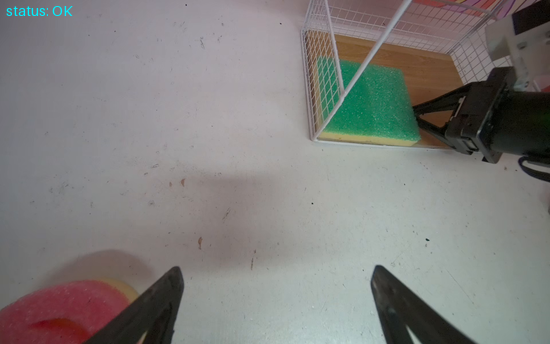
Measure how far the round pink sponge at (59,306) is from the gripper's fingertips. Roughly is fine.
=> 16 cm
